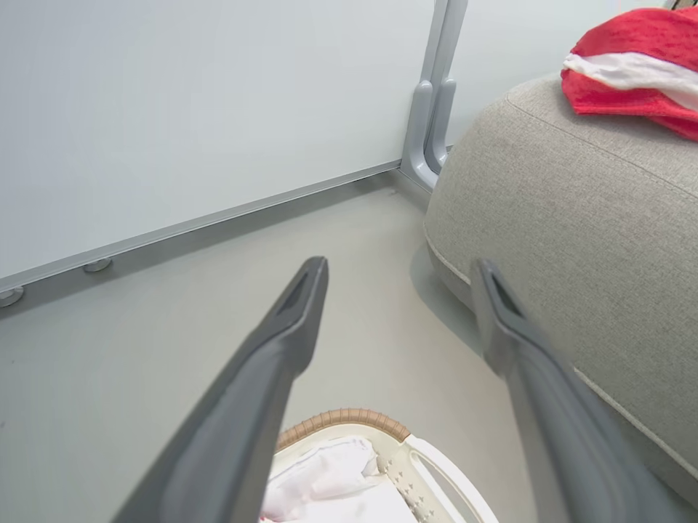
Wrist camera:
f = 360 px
- What's the depth of pixel (499, 303) in this frame?
[a] 11.2 inches
[b] 20.2 inches
[c] 3.4 inches
[d] 6.2 inches
- c
- What depth would a depth sensor at the camera report for pixel (560, 319)?
[a] 14.3 inches
[b] 115.3 inches
[c] 57.4 inches
[d] 28.6 inches
- a
- How far from the camera would you say pixel (118, 348) is?
[a] 9.8 inches
[b] 18.8 inches
- b
